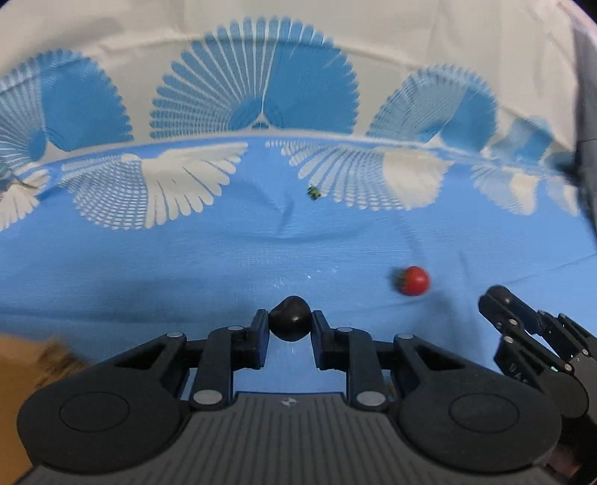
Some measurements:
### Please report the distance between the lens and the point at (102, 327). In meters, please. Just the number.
0.214

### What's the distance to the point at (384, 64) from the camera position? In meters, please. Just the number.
0.295

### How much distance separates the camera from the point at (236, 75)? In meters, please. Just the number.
0.276

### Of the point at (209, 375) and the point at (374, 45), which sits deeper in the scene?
point at (374, 45)

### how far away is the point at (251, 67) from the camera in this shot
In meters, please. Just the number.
0.272

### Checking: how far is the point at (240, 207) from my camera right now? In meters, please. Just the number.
0.290

